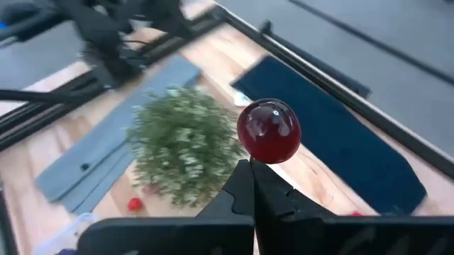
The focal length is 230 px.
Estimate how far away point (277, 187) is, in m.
0.08
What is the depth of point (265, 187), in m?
0.08
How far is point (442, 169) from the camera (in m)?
0.45
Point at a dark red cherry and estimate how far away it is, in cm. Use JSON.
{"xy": [267, 131], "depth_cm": 9.5}
